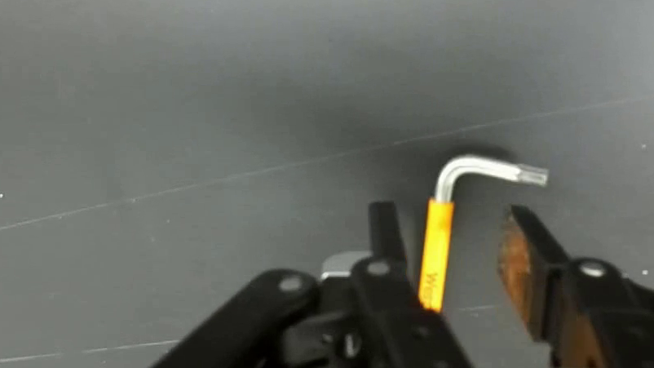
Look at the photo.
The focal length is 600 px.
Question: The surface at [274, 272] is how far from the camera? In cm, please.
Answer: 12.2 centimeters

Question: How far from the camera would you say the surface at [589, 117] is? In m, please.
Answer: 0.183 meters

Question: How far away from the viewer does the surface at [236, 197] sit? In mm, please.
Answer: 211 millimeters

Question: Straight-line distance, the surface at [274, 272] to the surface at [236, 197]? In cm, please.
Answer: 9.2 centimeters

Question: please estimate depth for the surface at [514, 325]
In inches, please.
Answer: 8.3 inches

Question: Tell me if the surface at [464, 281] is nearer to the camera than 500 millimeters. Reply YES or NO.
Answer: YES

